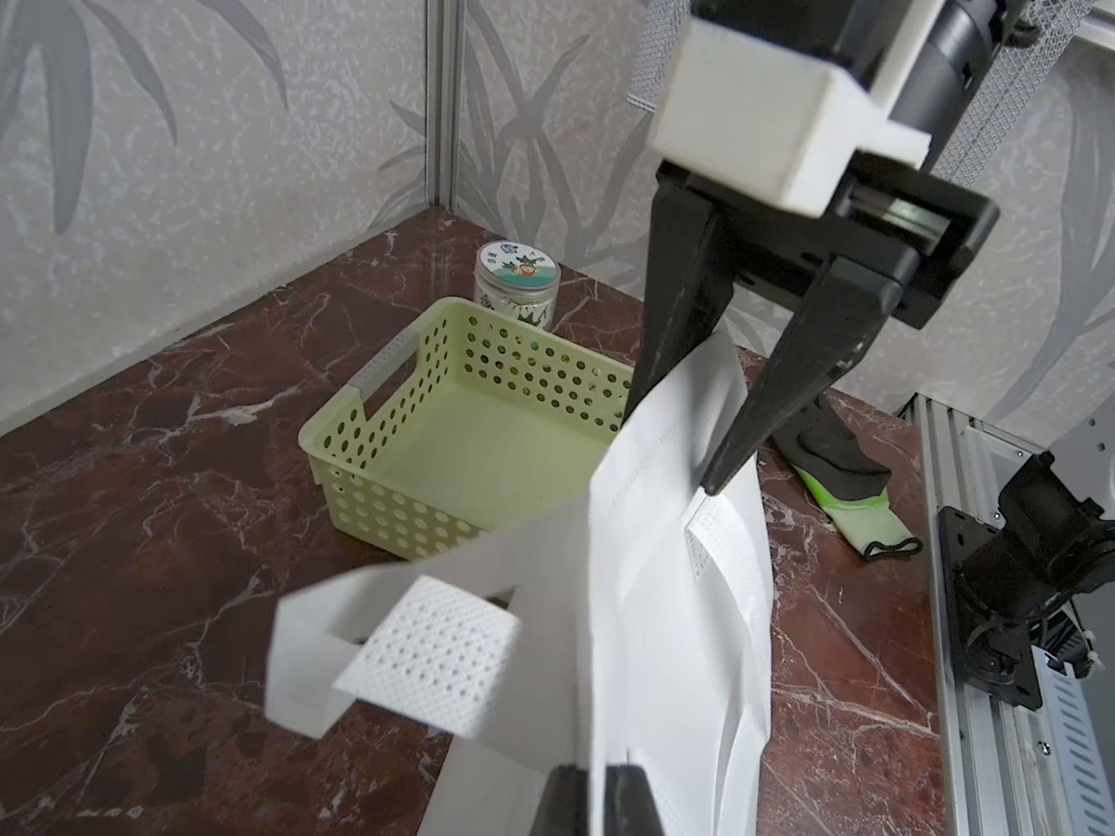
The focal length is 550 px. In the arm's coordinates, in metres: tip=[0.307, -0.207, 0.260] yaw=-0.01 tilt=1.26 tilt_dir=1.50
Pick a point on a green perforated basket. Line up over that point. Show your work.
Green perforated basket: pixel (495, 428)
Going straight down, the gripper lands at: (598, 793)
Error right in the picture ≈ -0.049 m
Error up in the picture ≈ 0.362 m
Picture right, in the arm's axes = (cos(yaw), sin(yaw)) = (cos(-0.01), sin(-0.01)) = (1.000, -0.010)
Picture up, in the arm's axes = (-sin(yaw), cos(yaw)) = (0.010, 1.000)
Move = error right · picture right + error up · picture up = -0.049 · (1.000, -0.010) + 0.362 · (0.010, 1.000) = (-0.045, 0.362) m
Target = tip + move = (0.307, -0.207) + (-0.045, 0.362) = (0.262, 0.155) m
Distance to move = √((-0.045)² + 0.362²) = 0.365 m
Lined up before the move (within 0.02 m)? 0.365 ≥ 0.02, so no
